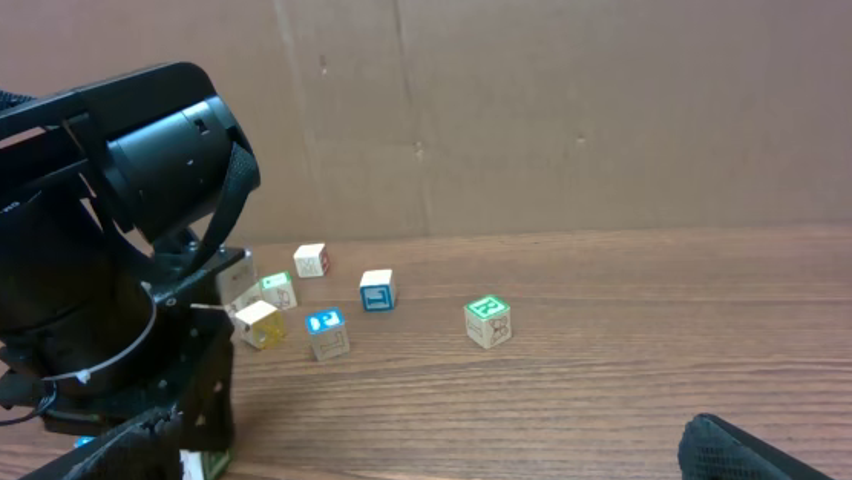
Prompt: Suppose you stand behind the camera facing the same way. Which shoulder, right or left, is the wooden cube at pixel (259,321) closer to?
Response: Left

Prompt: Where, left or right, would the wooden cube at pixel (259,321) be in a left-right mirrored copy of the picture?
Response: Right

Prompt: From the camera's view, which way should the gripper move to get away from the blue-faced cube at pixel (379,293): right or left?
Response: Right

